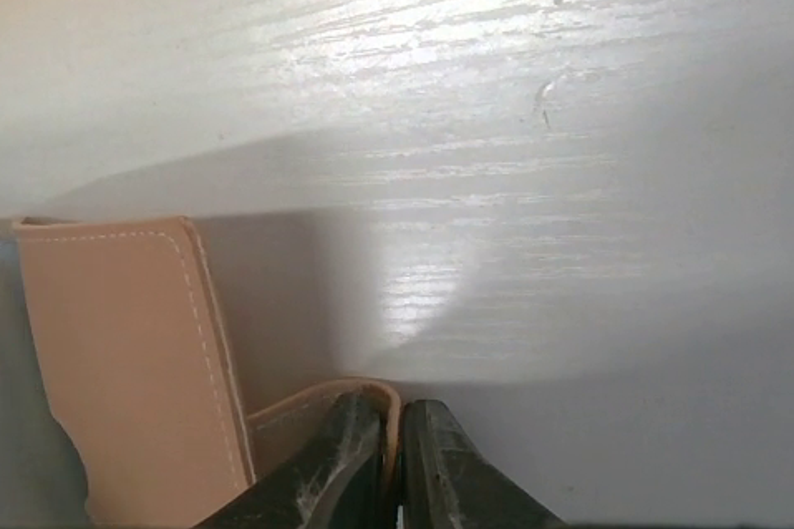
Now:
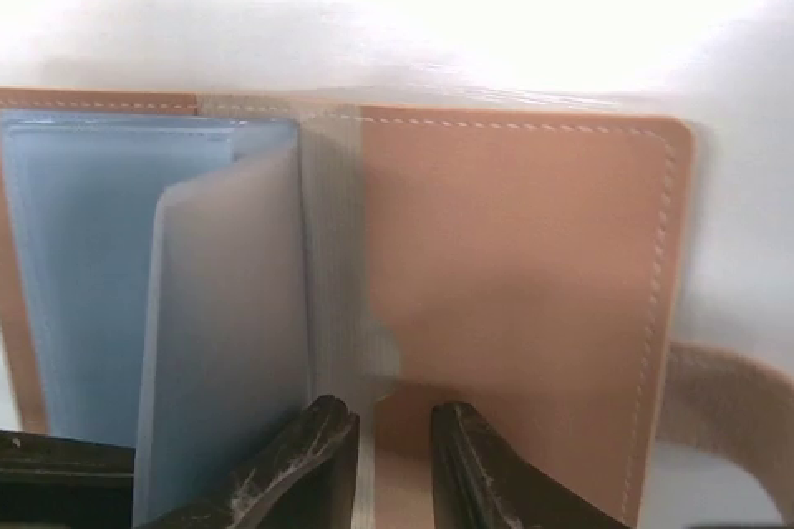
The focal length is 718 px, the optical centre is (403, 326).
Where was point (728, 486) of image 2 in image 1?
hidden
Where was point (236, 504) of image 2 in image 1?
on the gripper
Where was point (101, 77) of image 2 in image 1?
out of view
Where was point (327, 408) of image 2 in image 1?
on the gripper
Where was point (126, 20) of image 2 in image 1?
out of view
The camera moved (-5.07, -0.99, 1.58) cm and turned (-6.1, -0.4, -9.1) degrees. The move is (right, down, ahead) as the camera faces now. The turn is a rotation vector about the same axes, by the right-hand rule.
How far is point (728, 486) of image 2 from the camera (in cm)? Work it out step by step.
Match in image 1: hidden, so can't triangulate
Estimated depth ~ 14.0 cm
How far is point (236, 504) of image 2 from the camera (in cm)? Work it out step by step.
Match in image 1: it moves with the camera, so can't triangulate
Estimated depth ~ 8.7 cm
